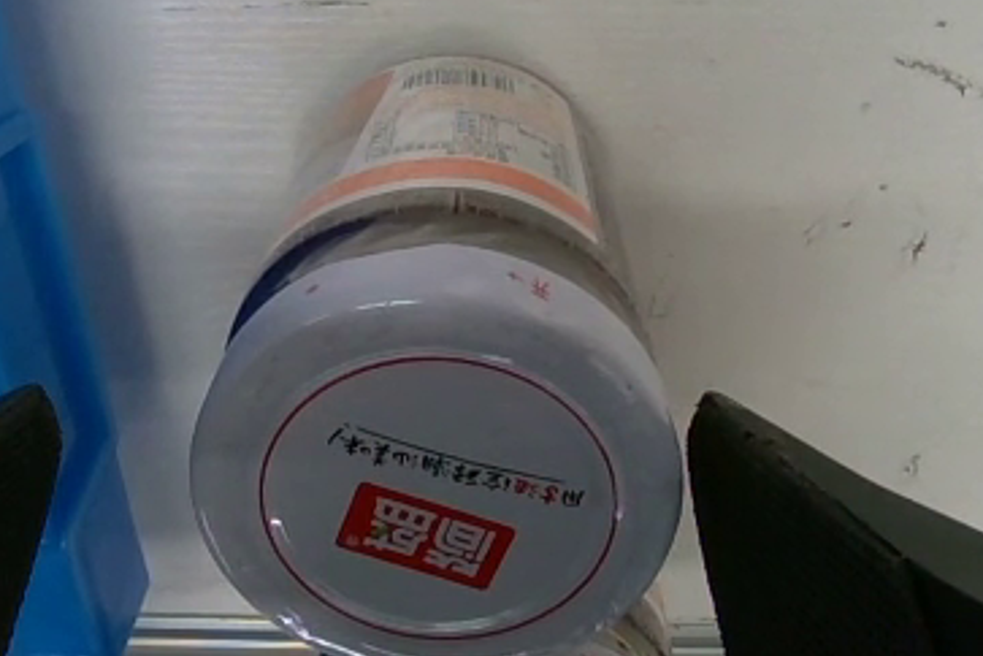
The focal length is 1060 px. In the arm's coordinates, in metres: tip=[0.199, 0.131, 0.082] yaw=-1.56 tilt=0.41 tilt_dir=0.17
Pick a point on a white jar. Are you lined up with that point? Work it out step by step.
White jar: at (437, 445)
Where the gripper would land: (370, 416)
Error right in the image ≈ 0.010 m
Error up in the image ≈ 0.010 m, ignoring height (the point only appears below the landing spot because of the viewpoint)
Image right, in the arm's axes = (cos(yaw), sin(yaw)) = (cos(-1.56), sin(-1.56)) = (0.011, -1.000)
Image up, in the arm's axes = (-sin(yaw), cos(yaw)) = (1.000, 0.011)
Move = error right · image right + error up · image up = 0.010 · (0.011, -1.000) + 0.010 · (1.000, 0.011) = (0.010, -0.010) m
New position = tip + move = (0.199, 0.131) + (0.010, -0.010) = (0.209, 0.121) m
Distance to move = √(0.010² + (-0.010)²) = 0.014 m
Lined up (within 0.02 m)? 0.014 < 0.02, so yes
